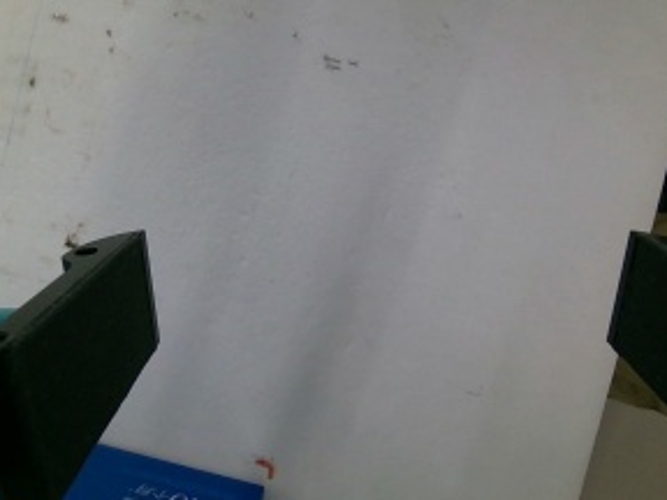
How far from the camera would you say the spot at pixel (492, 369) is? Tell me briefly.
Approximately 23.2 centimetres.
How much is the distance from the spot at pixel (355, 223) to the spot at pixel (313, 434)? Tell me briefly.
I get 9.9 centimetres.
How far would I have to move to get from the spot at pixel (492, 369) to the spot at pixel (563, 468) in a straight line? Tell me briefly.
Looks like 5.8 centimetres.
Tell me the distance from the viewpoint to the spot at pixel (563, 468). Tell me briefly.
I'd estimate 23.3 centimetres.
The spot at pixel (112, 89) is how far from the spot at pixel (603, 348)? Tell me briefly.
About 25.6 centimetres apart.
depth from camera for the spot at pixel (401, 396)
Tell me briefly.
Looks like 23.2 centimetres.
